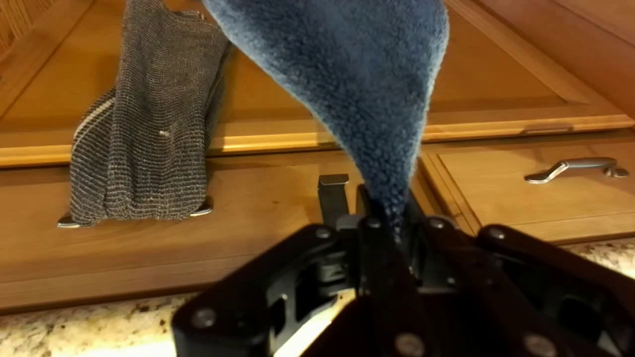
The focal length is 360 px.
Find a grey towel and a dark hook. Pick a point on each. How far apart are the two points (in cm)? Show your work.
Grey towel: at (158, 123), depth ≈ 34.6 cm
Dark hook: at (334, 198), depth ≈ 32.6 cm
Gap across the image ≈ 18.0 cm
Depth gap = 34.6 − 32.6 = 2.0 cm
Total distance = √(gap across the image² + depth gap²) = √(18.0² + 2.0²) = 18.1 cm
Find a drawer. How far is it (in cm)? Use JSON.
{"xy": [263, 183], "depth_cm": 36.0}
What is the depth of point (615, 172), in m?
0.405
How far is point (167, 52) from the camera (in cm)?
42.5
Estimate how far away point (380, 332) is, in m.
0.072
